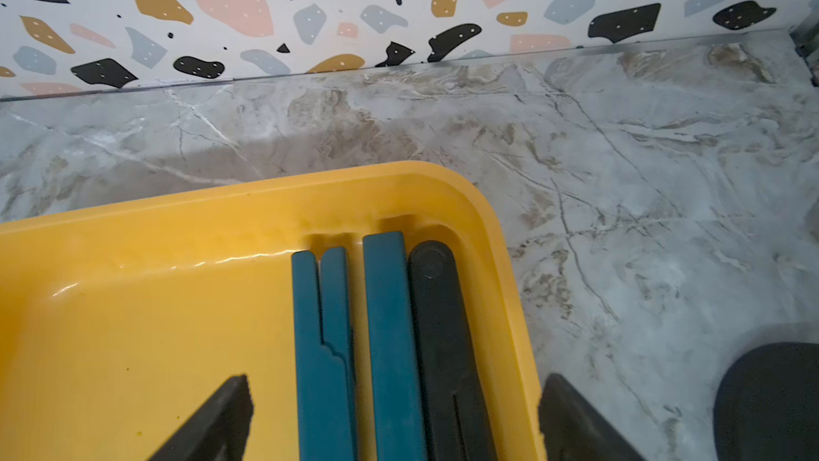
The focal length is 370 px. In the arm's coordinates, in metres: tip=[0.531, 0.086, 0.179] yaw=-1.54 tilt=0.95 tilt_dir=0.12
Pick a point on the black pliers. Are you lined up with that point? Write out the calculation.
Black pliers: at (442, 342)
Where the gripper would land if lowered vertically: (426, 393)
Offset right in the picture ≈ 0.010 m
Offset up in the picture ≈ 0.025 m
Picture right, in the arm's axes = (cos(yaw), sin(yaw)) = (cos(-1.54), sin(-1.54)) = (0.031, -1.000)
Picture up, in the arm's axes = (-sin(yaw), cos(yaw)) = (1.000, 0.031)
Move = offset right × picture right + offset up × picture up = 0.010 × (0.031, -1.000) + 0.025 × (1.000, 0.031) = (0.025, -0.009) m
New position = tip + move = (0.531, 0.086) + (0.025, -0.009) = (0.556, 0.077) m
Distance to move = √(0.025² + (-0.009)²) = 0.027 m
Lined up (within 0.02 m)? 0.027 ≥ 0.02, so no
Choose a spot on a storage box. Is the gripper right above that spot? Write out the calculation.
Storage box: at (51, 315)
Where the gripper would land if lowered vertically: (426, 393)
Offset right in the picture ≈ -0.284 m
Offset up in the picture ≈ 0.046 m
Picture right, in the arm's axes = (cos(yaw), sin(yaw)) = (cos(-1.54), sin(-1.54)) = (0.031, -1.000)
Picture up, in the arm's axes = (-sin(yaw), cos(yaw)) = (1.000, 0.031)
Move = offset right × picture right + offset up × picture up = -0.284 × (0.031, -1.000) + 0.046 × (1.000, 0.031) = (0.037, 0.285) m
New position = tip + move = (0.531, 0.086) + (0.037, 0.285) = (0.568, 0.371) m
Distance to move = √(0.037² + 0.285²) = 0.287 m
Lined up (within 0.02 m)? 0.287 ≥ 0.02, so no
